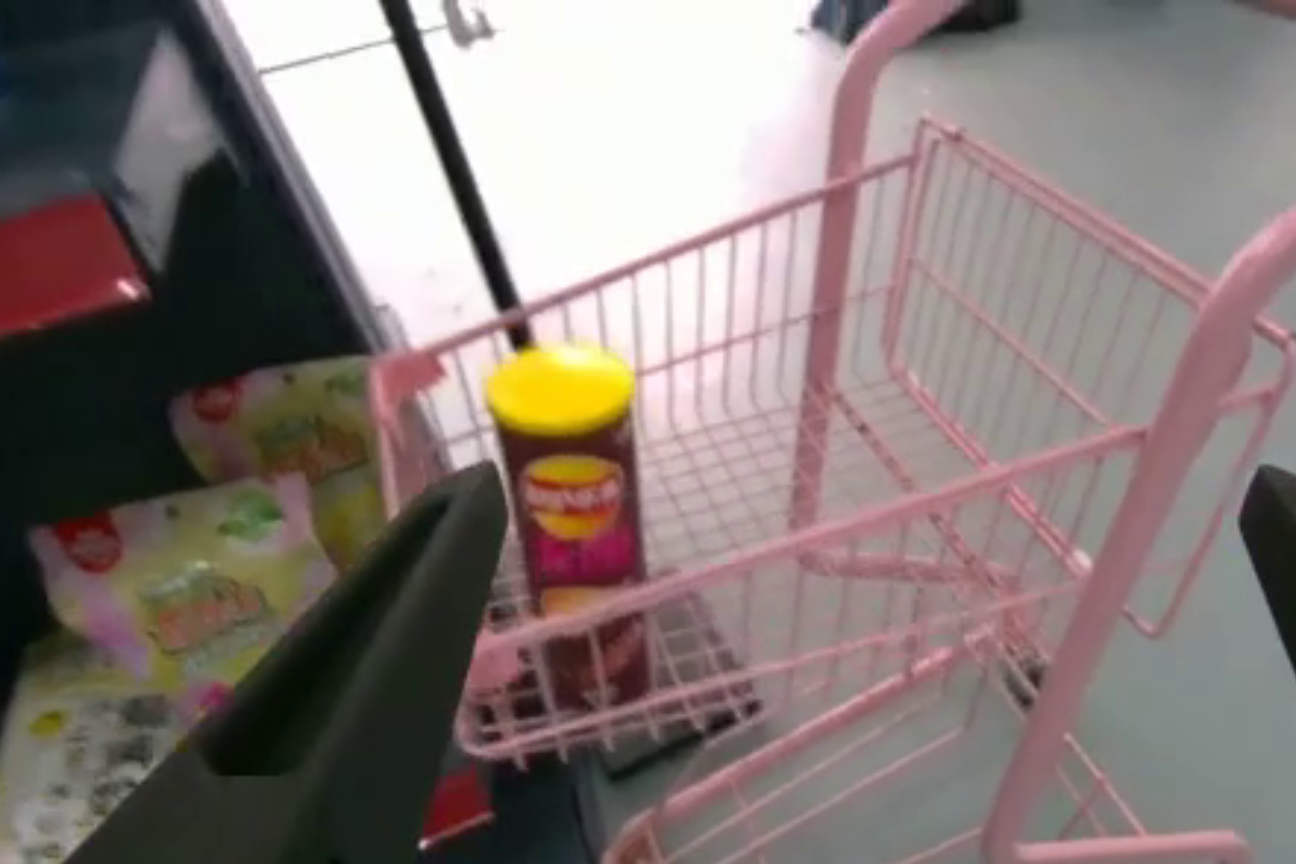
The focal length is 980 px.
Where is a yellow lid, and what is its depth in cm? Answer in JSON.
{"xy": [559, 392], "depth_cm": 46.0}
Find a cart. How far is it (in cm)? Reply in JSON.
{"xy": [997, 412], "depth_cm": 176.8}
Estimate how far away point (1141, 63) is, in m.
2.84
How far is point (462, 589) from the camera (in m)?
0.11
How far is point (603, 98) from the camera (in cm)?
292.3
